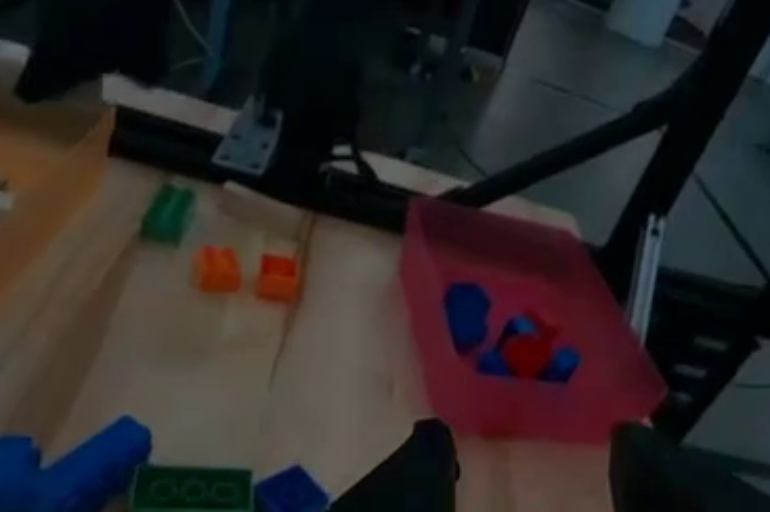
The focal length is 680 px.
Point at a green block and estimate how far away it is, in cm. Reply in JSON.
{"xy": [189, 500], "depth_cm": 37.3}
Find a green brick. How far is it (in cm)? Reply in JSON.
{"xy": [166, 221], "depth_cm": 57.1}
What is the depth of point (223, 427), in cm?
44.7
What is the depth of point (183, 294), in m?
0.533
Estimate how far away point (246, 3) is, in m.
2.896
